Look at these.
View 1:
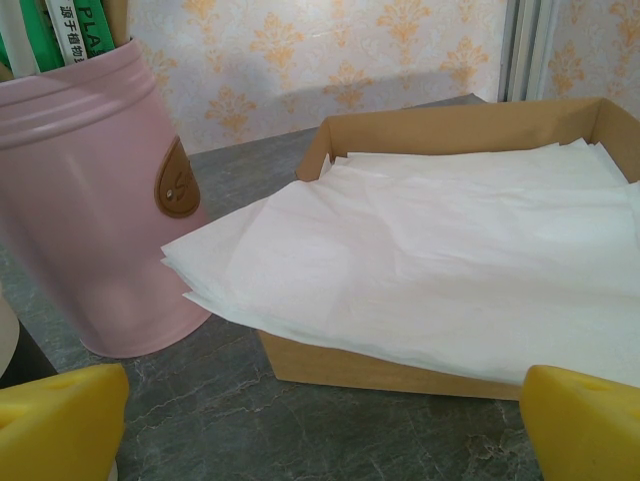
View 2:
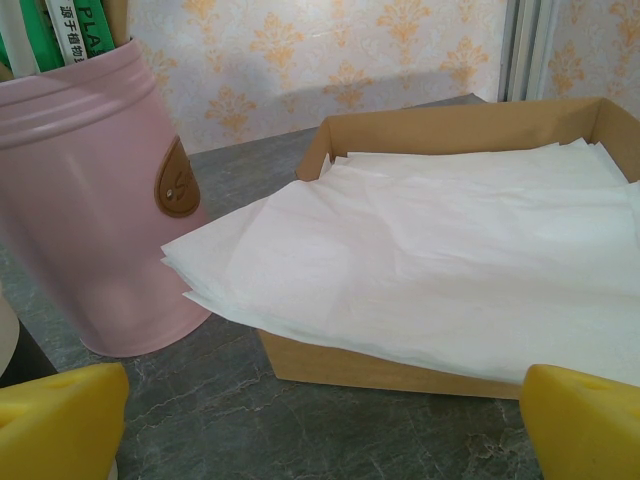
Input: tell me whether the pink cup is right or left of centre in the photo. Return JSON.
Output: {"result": "left"}
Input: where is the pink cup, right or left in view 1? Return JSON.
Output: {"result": "left"}
